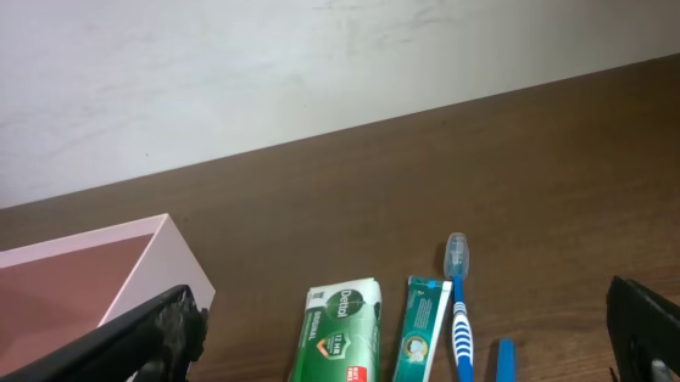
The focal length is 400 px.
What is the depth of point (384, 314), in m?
0.30
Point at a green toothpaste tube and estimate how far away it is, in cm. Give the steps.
Position in the image: (427, 301)
Edge pixels: (402, 328), (439, 334)
Span in pixels = sqrt((439 - 402)^2 + (334 - 328)^2) = 37 px
True span: about 2.5 cm
Distance = focal length * true span / span in pixels = 400 * 2.5 / 37 = 27.0 cm
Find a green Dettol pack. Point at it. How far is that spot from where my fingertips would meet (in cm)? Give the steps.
Where the fingertips would meet: pixel (385, 306), depth: about 9.5 cm
Green Dettol pack: pixel (336, 358), depth: about 24.2 cm
Ahead = object depth - fingertip depth = 24.2 - 9.5 = 14.7 cm
Right of the fingertips: about -3.0 cm
Down from the fingertips: about 8.6 cm
Total distance = sqrt(ahead^2 + right^2 + down^2) = sqrt(14.7^2 + (-3.0)^2 + 8.6^2) = 17.3 cm
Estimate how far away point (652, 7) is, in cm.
59.0
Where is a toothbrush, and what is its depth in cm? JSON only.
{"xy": [456, 256], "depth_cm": 31.1}
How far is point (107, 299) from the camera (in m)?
0.35
